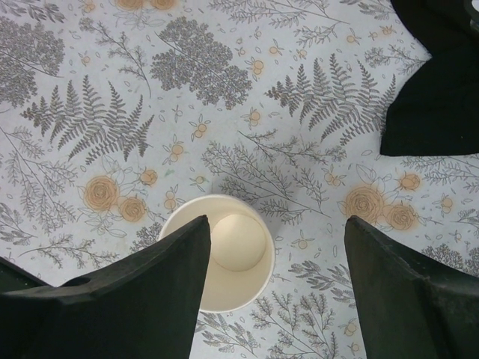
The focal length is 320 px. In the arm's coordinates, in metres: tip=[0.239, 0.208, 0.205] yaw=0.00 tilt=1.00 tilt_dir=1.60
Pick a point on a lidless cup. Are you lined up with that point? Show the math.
Lidless cup: pixel (235, 254)
Where the gripper would land if it went straight down: (289, 222)
Offset right in the image ≈ -0.058 m
Offset up in the image ≈ -0.034 m
Image right, in the arm's axes = (cos(yaw), sin(yaw)) = (cos(0.00), sin(0.00)) = (1.000, 0.000)
Image up, in the arm's axes = (-sin(yaw), cos(yaw)) = (0.000, 1.000)
Move = offset right * image right + offset up * image up = -0.058 * (1.000, 0.000) + (-0.034) * (0.000, 1.000) = (-0.058, -0.034) m
New position = tip + move = (0.239, 0.208) + (-0.058, -0.034) = (0.181, 0.174) m
Distance to move = sqrt((-0.058)^2 + (-0.034)^2) = 0.067 m
Lined up (within 0.02 m)? 0.067 >= 0.02, so no
